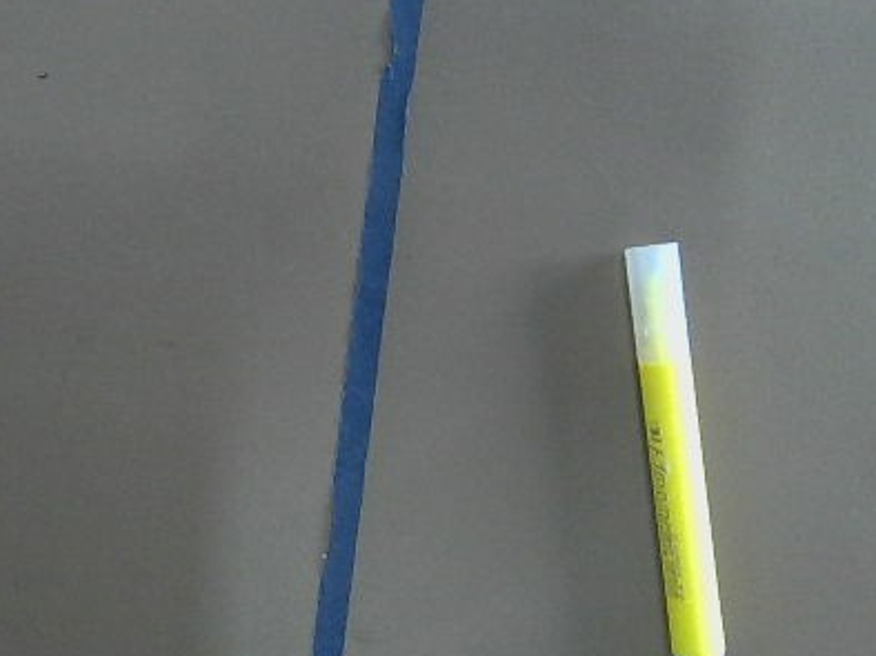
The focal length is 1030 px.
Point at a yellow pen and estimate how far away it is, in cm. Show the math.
Pixel: (652, 267)
Edges: (648, 463), (701, 457)
Apparent size = √((701 - 648)² + (463 - 457)²) = 53 px
Real size ≈ 1.6 cm
Distance from the camera = focal length · real size / apparent size = 1030 · 1.6 / 53 = 31.1 cm
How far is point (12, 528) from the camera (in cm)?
32.9
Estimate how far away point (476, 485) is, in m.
0.325
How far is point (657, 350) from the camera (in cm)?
31.3
